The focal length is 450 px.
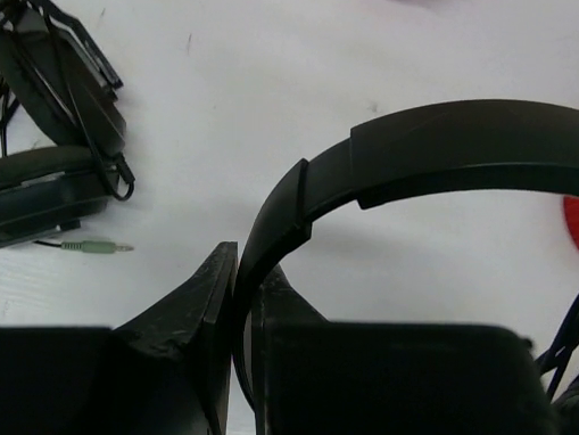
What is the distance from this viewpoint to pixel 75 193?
23.8cm

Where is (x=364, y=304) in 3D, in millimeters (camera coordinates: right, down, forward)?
(64, 74, 389)

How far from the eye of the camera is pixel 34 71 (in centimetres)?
23.1

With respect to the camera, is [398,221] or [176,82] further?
[398,221]

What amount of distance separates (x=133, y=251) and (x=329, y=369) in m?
0.302

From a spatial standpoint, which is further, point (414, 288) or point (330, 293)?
point (414, 288)

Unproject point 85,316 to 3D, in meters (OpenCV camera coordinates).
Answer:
(-0.141, 0.068, 0.301)

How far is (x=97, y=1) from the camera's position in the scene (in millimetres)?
308

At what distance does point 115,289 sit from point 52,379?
0.971 feet

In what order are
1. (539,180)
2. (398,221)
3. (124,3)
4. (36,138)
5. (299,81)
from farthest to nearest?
(398,221)
(299,81)
(124,3)
(36,138)
(539,180)

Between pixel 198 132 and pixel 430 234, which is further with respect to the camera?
pixel 430 234

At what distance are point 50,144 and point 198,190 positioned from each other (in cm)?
10.7

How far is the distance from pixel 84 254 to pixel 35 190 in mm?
84

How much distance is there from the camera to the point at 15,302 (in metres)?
0.283

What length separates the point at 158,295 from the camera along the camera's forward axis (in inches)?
12.62

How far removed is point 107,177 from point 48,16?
96 mm

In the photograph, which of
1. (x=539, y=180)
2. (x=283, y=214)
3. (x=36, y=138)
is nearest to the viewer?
(x=539, y=180)

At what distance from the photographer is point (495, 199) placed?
45.2 cm

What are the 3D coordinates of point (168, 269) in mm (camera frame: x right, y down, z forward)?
(-89, 38, 324)

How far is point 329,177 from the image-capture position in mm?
90

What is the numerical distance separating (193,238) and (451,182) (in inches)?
10.75

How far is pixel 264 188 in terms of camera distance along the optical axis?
35.5cm

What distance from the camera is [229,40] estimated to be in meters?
0.347
